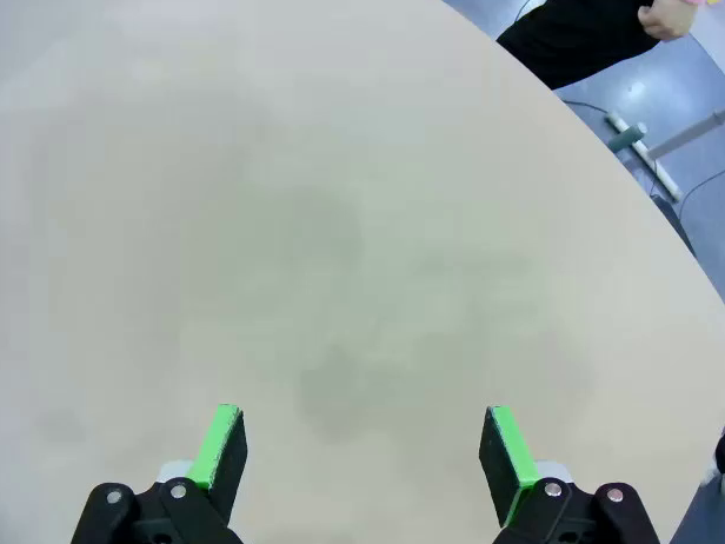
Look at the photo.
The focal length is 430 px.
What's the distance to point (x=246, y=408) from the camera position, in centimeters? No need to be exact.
Somewhere near 24 centimeters.

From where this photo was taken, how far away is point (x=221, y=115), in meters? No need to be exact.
That's 0.27 meters.

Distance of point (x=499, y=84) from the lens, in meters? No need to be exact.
0.32 meters or so.

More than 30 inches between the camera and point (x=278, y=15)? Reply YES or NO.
NO.

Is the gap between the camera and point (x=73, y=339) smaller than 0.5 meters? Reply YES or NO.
YES.

